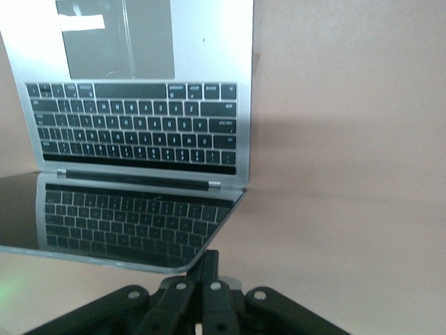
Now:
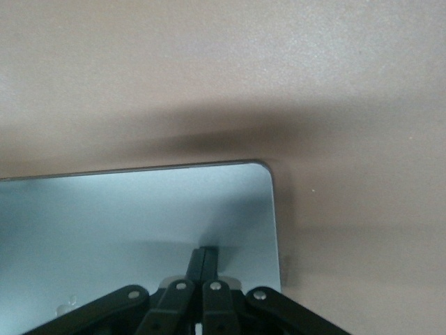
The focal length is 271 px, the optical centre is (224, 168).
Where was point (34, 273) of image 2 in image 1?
[97, 65]
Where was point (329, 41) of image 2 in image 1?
out of view
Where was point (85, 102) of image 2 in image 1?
out of view
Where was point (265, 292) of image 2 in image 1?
on the gripper
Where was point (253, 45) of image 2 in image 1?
out of view
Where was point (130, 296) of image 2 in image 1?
on the gripper
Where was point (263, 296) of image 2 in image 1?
on the gripper
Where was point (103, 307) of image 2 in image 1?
on the gripper
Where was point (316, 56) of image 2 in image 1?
out of view
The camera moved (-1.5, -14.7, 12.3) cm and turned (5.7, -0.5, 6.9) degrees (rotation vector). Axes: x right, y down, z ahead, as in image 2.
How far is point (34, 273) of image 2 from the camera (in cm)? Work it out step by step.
Match in image 1: (97, 65)
Lens distortion: small
Corrected for the turn = (97, 65) rotated by (-5.7, 0.5, -6.9) degrees = (94, 110)
Disparity in y = 110 - 273 = -163 px
Pixels from centre = 110 - 168 = -58 px
Depth = (focal length * move down - pixels from centre * move ahead) / disparity = (271 * (-14.7) - (-58) * 12.3) / (-163) = (-3983.7 - (-713.4)) / (-163) = -3270.3 / (-163) = 20.1 cm
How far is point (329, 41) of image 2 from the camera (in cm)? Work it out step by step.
Match in image 1: out of view, so can't triangulate
Estimated depth: about 13.0 cm
